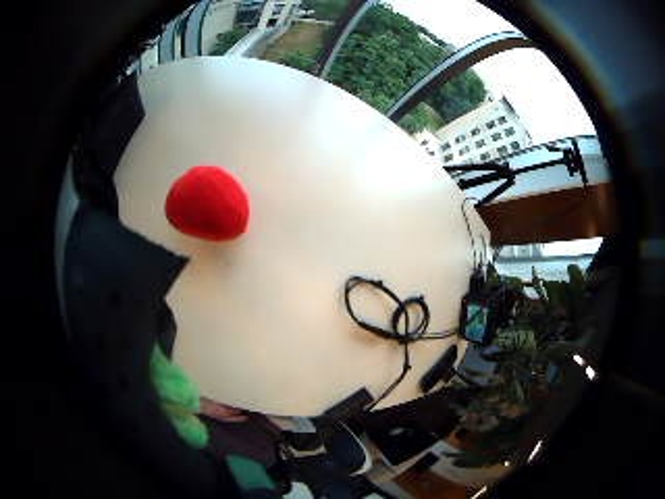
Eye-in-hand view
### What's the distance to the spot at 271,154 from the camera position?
Somewhere near 18.3 cm.

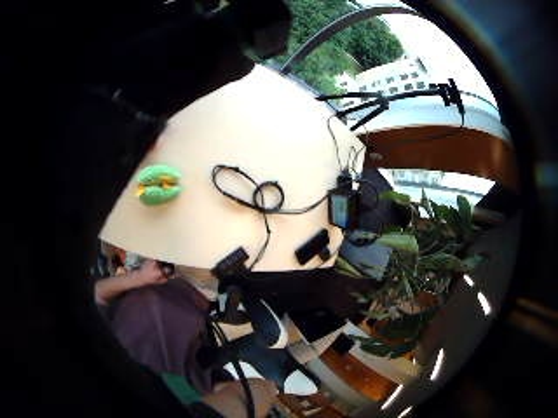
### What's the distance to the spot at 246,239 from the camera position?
Somewhere near 32.8 cm.

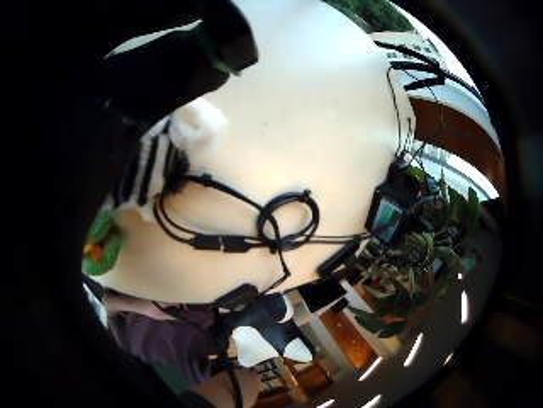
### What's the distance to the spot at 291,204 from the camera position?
Somewhere near 15.6 cm.

